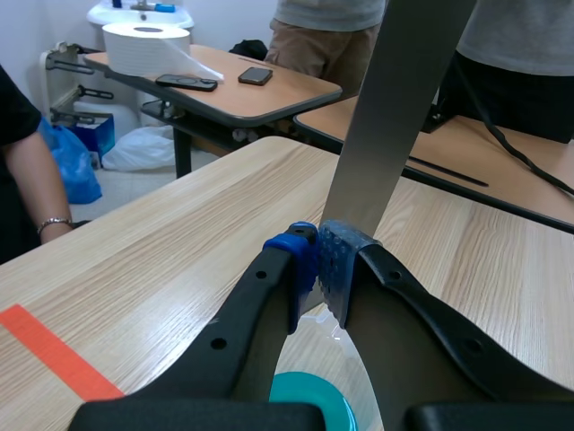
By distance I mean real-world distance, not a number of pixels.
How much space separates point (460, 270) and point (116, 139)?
87.15 inches

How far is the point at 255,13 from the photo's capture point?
2091 millimetres

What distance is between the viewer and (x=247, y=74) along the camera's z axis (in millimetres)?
1050

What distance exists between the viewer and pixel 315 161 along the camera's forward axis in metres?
0.639

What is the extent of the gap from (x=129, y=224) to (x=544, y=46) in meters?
0.914

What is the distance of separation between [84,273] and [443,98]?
96.1 centimetres

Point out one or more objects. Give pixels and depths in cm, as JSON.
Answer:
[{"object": "paper roll", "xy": [148, 49], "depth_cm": 92.0}]

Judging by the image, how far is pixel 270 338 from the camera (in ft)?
0.282

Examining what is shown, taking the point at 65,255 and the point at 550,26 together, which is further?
the point at 550,26

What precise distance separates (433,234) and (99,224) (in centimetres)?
43.8

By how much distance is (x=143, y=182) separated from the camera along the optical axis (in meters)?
1.914

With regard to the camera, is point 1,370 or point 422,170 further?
point 422,170

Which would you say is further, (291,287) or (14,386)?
(14,386)

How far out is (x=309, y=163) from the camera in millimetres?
630

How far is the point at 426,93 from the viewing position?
0.127 meters

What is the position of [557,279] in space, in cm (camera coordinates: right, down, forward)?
(33.3, 7.1, 43.5)

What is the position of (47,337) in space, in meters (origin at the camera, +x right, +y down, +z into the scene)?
(-0.210, 0.099, 0.302)

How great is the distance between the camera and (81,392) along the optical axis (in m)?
0.267
